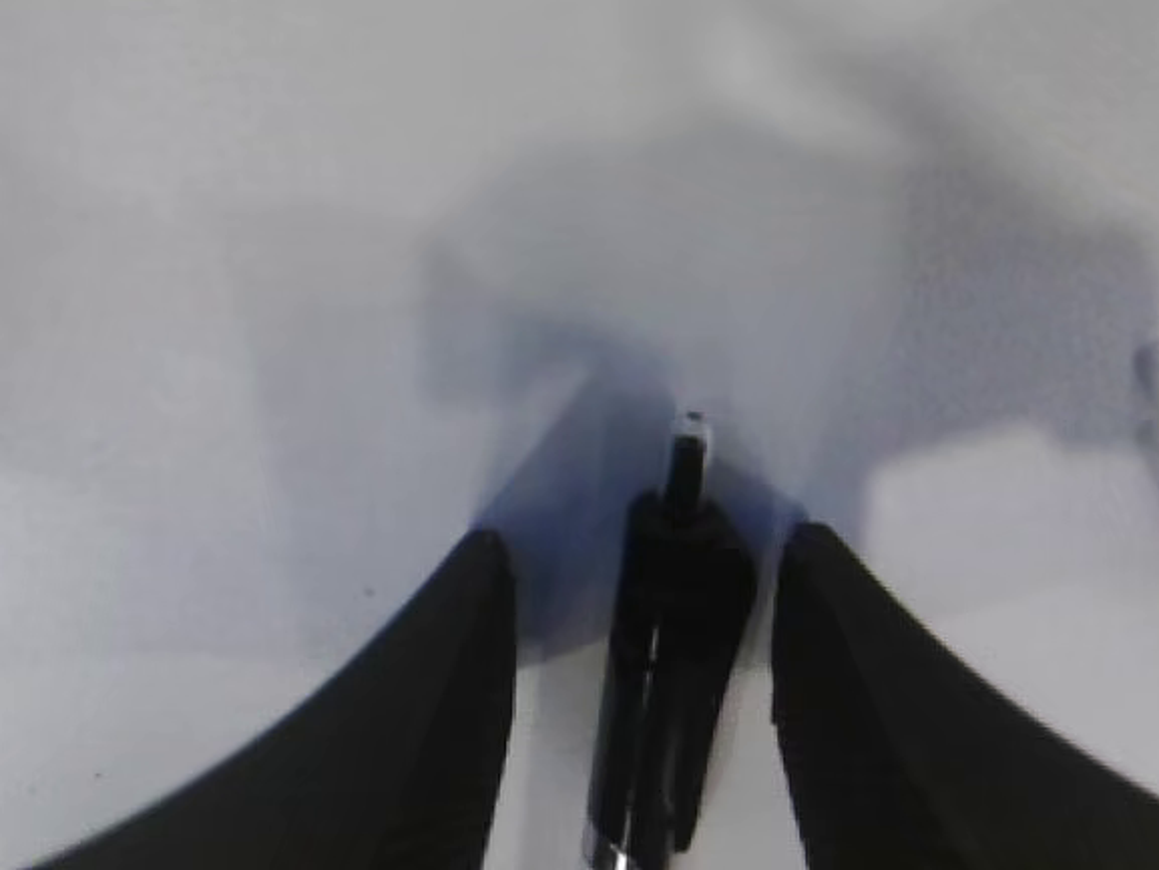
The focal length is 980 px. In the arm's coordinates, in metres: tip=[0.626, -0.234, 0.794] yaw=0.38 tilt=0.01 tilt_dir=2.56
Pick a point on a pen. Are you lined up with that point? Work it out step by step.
Pen: pixel (685, 589)
Where the gripper would land: (637, 556)
Gap right in the image ≈ 0.006 m
Gap up in the image ≈ 0.003 m
Image right, in the arm's axes = (cos(yaw), sin(yaw)) = (cos(0.38), sin(0.38)) = (0.929, 0.371)
Image up, in the arm's axes = (-sin(yaw), cos(yaw)) = (-0.371, 0.929)
Move = gap right × image right + gap up × image up = 0.006 × (0.929, 0.371) + 0.003 × (-0.371, 0.929) = (0.004, 0.005) m
New position = tip + move = (0.626, -0.234) + (0.004, 0.005) = (0.630, -0.229) m
Length of the move = √(0.004² + 0.005²) = 0.006 m
Lined up (within 0.02 m)? 0.006 < 0.02, so yes
